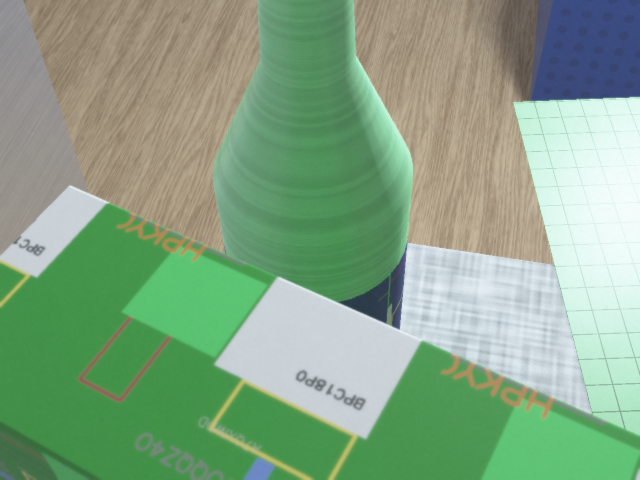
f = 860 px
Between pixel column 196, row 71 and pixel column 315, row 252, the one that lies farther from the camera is pixel column 196, row 71.
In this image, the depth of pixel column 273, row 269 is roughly 31.8cm.
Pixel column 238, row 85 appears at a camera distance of 194.6cm.
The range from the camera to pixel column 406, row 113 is 187.4cm.
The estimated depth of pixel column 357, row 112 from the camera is 28.7cm.
